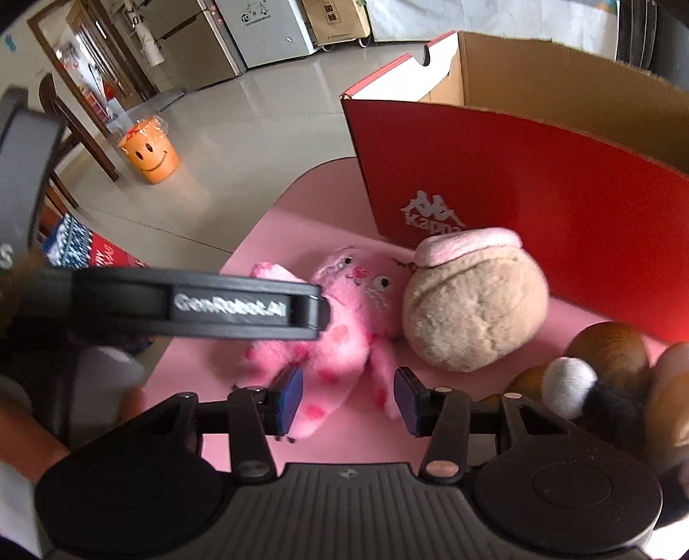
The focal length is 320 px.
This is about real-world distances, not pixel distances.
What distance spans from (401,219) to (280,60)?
1.871 m

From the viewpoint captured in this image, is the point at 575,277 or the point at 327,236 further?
the point at 327,236

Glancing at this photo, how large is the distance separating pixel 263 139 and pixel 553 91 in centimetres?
92.0

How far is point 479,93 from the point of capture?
28.0cm

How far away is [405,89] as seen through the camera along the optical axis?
0.190m

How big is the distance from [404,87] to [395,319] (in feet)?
0.526

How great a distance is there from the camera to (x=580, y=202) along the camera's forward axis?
0.125 meters

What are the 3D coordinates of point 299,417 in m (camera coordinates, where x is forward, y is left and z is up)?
(0.165, 0.026, -0.064)

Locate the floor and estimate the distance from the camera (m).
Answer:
(230, 136), 1.053 m

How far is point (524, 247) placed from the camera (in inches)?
6.67

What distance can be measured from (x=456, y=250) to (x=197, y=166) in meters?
1.146

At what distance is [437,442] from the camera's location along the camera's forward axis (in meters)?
0.066

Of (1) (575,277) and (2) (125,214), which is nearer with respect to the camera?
(1) (575,277)

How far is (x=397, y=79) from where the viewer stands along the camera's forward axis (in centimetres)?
18.0

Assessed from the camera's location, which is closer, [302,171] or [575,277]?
[575,277]

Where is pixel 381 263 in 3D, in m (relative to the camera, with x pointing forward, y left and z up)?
(0.193, -0.021, 0.022)

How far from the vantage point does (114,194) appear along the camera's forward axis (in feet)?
3.991

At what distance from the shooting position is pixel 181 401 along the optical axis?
0.081 meters
